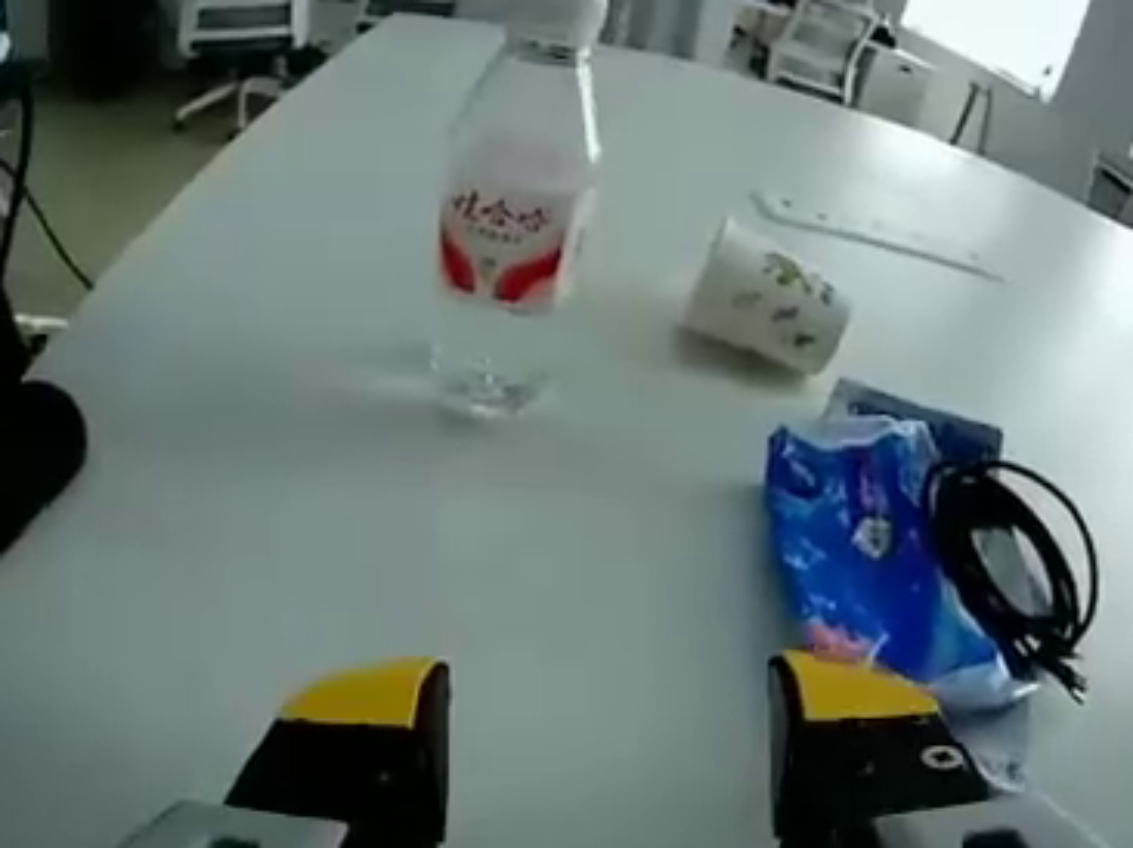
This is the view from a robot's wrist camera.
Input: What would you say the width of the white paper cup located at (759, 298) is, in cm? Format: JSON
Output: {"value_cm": 5.4}
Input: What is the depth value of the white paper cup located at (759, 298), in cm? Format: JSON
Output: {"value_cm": 31.6}
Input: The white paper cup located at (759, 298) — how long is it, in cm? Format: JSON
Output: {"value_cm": 7.6}
